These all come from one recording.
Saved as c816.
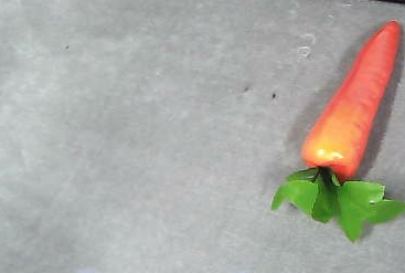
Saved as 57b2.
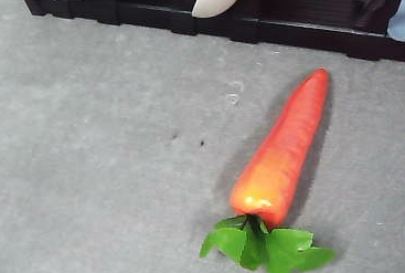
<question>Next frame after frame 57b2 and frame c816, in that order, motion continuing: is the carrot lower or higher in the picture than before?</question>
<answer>higher</answer>
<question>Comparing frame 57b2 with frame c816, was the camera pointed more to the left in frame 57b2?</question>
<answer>no</answer>
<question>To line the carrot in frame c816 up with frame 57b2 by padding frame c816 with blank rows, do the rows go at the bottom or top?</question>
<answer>top</answer>
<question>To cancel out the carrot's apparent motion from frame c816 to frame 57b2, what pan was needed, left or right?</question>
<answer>left</answer>
